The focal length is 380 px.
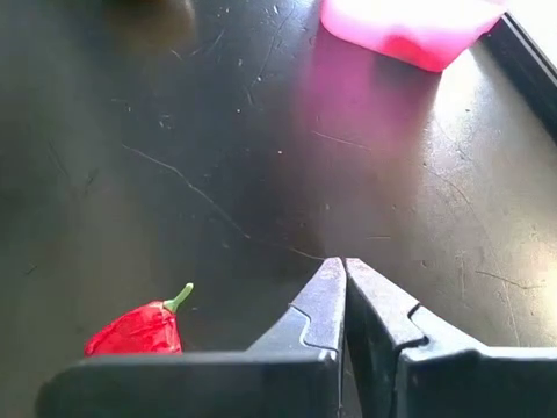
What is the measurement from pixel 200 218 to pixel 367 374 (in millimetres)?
135

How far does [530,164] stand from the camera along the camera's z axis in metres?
0.273

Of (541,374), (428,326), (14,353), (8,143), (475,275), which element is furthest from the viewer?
(475,275)

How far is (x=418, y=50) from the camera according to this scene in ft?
0.906

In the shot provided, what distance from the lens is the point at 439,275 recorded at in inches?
8.26

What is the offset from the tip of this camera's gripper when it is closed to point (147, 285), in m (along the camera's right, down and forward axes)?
(-0.079, 0.015, 0.068)

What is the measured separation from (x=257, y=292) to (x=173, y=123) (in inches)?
4.19

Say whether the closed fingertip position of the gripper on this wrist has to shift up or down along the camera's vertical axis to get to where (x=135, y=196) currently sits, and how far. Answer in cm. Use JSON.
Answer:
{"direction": "up", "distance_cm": 2.5}

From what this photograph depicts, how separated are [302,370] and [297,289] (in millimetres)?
157

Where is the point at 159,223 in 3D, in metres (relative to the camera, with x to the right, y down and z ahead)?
(-0.057, 0.007, 0.190)

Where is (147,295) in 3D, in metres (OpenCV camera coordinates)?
(-0.058, 0.039, 0.173)

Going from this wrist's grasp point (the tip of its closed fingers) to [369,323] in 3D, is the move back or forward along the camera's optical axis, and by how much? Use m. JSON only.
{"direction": "back", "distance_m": 0.033}

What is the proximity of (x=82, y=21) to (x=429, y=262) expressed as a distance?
25.4 cm

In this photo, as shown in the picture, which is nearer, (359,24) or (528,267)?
(528,267)

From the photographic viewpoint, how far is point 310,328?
0.065 meters

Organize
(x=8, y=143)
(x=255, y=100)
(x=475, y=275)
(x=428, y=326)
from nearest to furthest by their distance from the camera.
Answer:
(x=428, y=326), (x=8, y=143), (x=475, y=275), (x=255, y=100)

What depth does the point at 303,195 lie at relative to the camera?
0.215 m

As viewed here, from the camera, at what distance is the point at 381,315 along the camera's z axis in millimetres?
69

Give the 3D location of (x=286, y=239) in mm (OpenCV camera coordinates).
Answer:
(4, 16, 200)

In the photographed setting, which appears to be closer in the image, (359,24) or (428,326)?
(428,326)

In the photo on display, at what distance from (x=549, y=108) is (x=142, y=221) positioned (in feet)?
1.095

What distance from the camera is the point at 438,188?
0.240 meters

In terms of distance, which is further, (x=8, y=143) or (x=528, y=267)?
(x=528, y=267)

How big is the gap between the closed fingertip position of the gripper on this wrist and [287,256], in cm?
9.0

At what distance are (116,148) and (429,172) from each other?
0.623ft

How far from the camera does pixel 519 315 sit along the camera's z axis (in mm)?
209

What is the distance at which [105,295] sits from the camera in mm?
170
